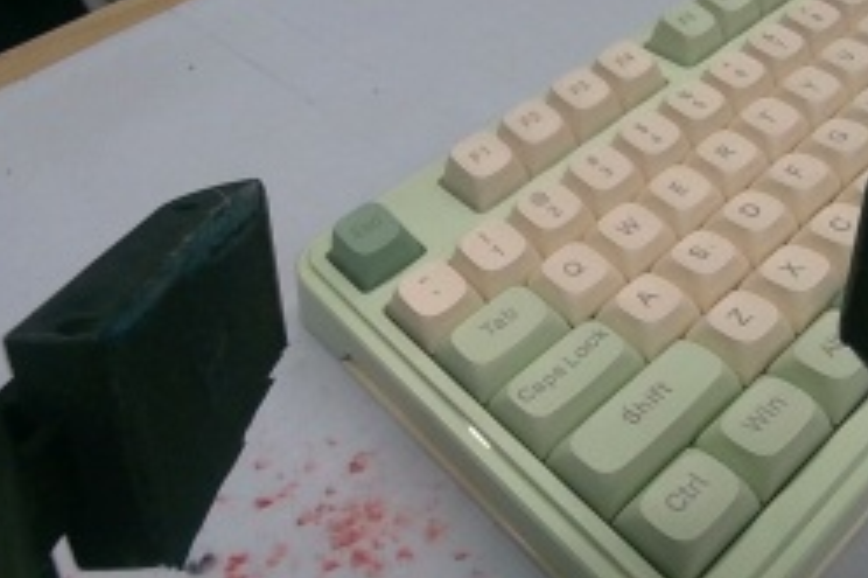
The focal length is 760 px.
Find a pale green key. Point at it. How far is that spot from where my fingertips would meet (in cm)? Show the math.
Where the fingertips would meet: pixel (558, 241), depth ≈ 10.8 cm
Pale green key: pixel (677, 394), depth ≈ 15.6 cm
Forward = object depth − fingertip depth = 15.6 − 10.8 = 4.8 cm
Right of the fingertips ≈ 2.6 cm
Down from the fingertips ≈ 2.9 cm
Straight-line distance = √(forward² + right² + down²) = √(4.8² + 2.6² + 2.9²) = 6.2 cm
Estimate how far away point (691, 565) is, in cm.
13.6
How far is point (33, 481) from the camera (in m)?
0.063
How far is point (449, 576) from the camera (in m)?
0.167
